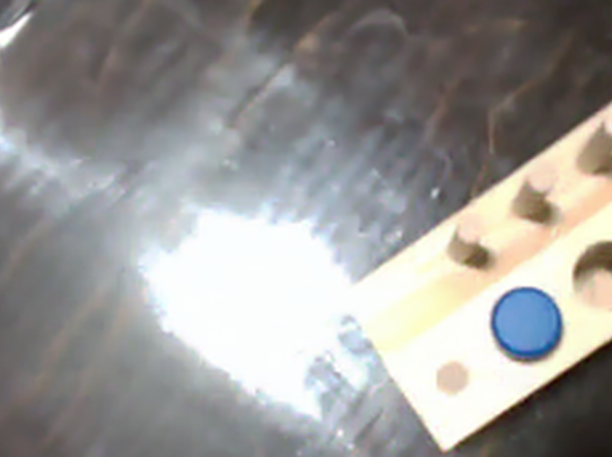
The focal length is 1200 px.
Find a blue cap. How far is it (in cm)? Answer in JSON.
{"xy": [522, 314], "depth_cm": 34.7}
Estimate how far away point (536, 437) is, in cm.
45.7
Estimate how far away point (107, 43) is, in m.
0.46
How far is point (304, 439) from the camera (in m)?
0.46
